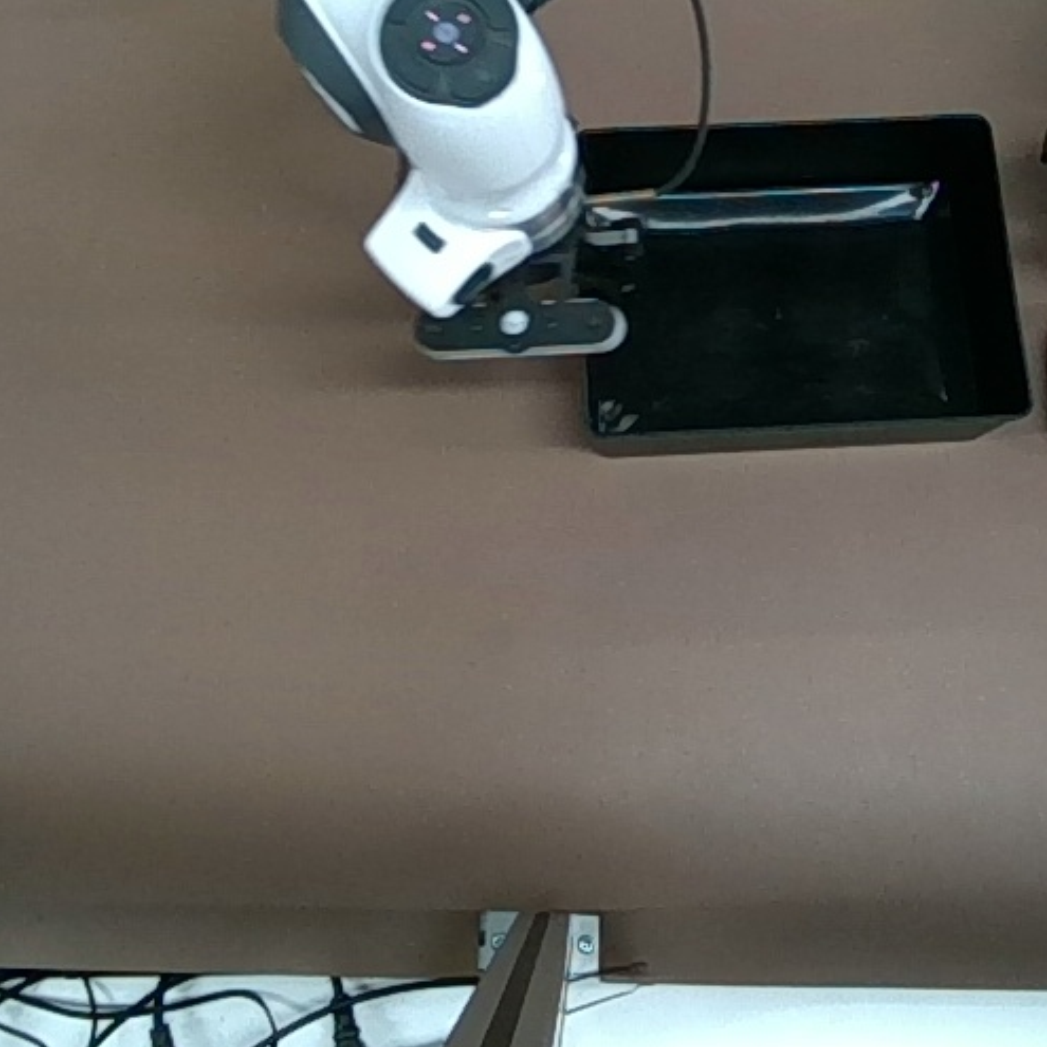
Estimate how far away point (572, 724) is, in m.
1.012
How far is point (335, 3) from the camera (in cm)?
69.2
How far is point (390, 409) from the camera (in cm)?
109.1
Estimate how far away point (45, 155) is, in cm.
115.9
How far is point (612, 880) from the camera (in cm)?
96.6
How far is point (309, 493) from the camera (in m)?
1.067
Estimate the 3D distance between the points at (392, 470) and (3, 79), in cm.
48.8
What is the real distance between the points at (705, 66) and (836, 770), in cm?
58.2
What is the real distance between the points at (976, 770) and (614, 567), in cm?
29.9
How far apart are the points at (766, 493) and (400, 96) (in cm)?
53.3
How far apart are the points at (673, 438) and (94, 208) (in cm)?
51.6
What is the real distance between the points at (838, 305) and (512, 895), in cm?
50.9
